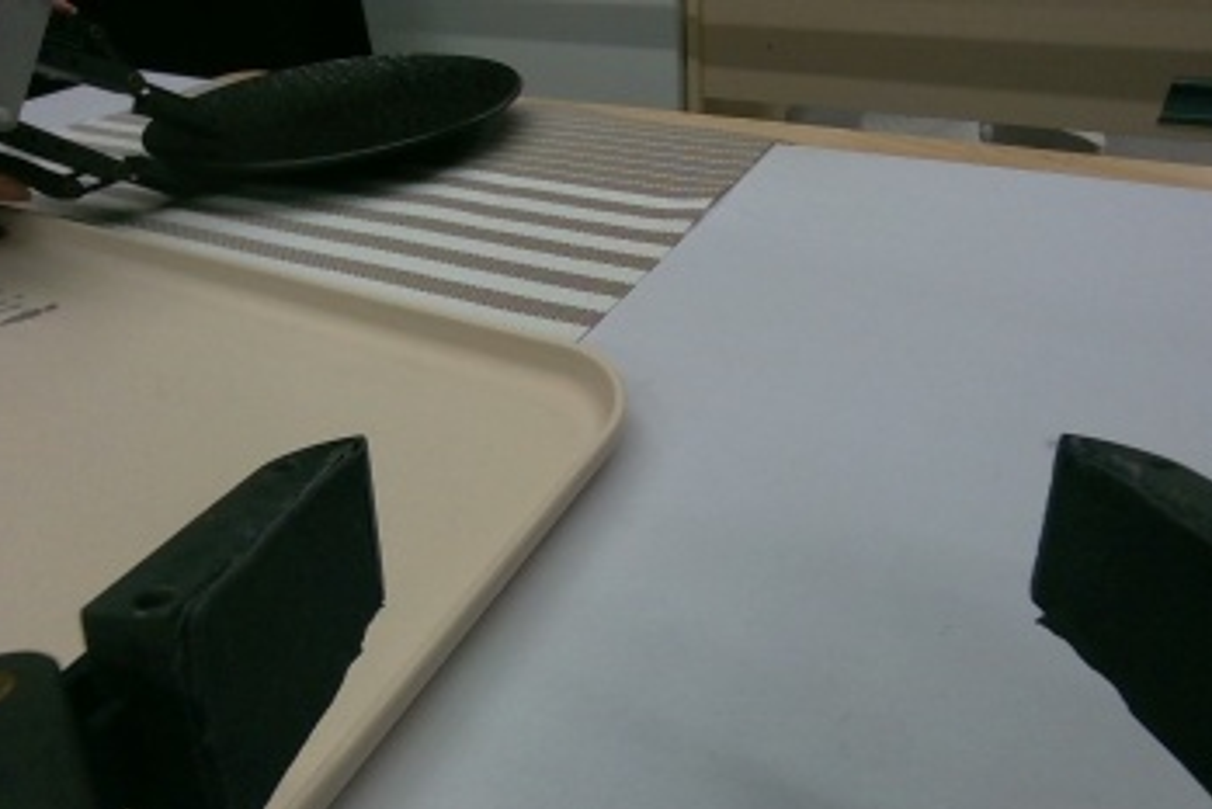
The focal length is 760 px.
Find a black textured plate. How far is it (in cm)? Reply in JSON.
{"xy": [342, 112], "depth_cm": 45.6}
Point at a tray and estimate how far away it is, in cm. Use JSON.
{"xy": [130, 366], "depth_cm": 25.6}
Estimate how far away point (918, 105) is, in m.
1.292
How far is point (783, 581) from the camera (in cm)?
17.5
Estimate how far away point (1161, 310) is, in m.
0.257
